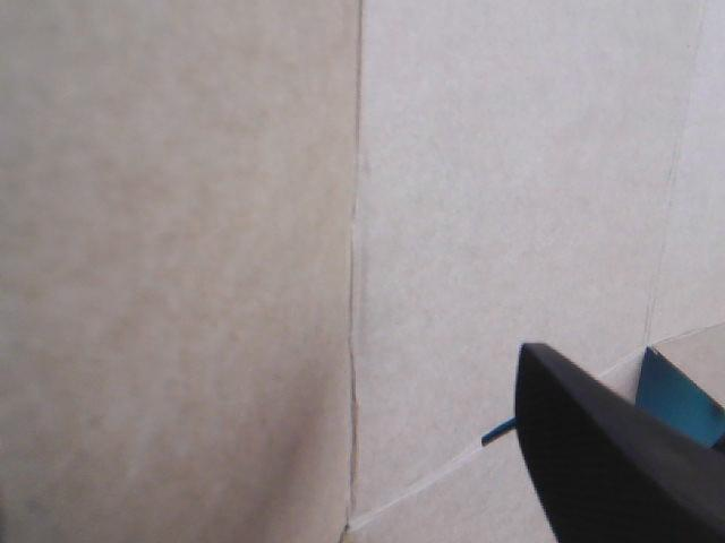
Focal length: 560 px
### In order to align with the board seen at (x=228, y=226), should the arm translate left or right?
Left.

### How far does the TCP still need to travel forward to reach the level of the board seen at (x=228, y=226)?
1.5 cm.

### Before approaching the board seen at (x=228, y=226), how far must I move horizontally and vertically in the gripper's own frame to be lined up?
Left 3.0 cm, then up 3.2 cm.

